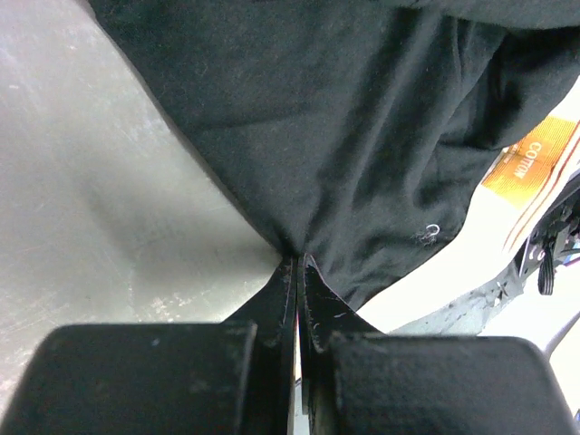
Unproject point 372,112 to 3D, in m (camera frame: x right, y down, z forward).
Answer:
(0.029, -0.040, 0.134)

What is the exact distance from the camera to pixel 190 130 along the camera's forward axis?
103 millimetres

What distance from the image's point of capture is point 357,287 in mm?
174

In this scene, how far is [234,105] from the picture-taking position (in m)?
0.11

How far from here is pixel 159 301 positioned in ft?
0.40

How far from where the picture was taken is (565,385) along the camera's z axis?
1.790ft

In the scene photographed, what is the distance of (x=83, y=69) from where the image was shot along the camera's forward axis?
0.08 metres

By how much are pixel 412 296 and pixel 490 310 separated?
0.17 m

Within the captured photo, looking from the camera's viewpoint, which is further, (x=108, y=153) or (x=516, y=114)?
(x=516, y=114)

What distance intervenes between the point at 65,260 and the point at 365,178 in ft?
0.37

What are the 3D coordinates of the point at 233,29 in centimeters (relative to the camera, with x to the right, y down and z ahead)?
(-1.7, -5.2, 9.7)

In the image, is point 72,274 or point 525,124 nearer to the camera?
point 72,274

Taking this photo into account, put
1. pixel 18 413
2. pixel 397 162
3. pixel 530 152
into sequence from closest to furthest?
pixel 18 413 < pixel 397 162 < pixel 530 152

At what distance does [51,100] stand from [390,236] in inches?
5.46

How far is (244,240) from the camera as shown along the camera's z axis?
13.3 cm

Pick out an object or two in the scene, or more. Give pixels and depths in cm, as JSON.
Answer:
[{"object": "orange label", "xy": [530, 159], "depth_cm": 18.0}]

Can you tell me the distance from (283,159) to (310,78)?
2.8 centimetres

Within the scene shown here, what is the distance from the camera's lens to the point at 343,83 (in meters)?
0.12
